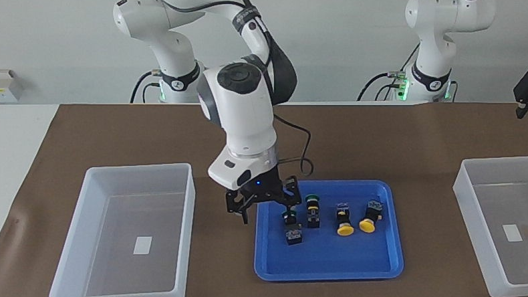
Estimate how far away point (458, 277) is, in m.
0.930
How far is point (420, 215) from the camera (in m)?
1.026
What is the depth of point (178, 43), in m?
1.195
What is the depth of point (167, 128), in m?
1.178
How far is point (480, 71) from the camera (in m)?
1.967
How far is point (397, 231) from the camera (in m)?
0.972
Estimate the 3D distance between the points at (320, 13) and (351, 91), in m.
0.452
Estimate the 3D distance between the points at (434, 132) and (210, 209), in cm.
66.5
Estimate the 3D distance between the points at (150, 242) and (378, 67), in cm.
137.6
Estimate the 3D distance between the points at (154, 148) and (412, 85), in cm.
83.1
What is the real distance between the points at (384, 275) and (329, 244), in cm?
14.7
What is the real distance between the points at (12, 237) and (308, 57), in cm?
133.1
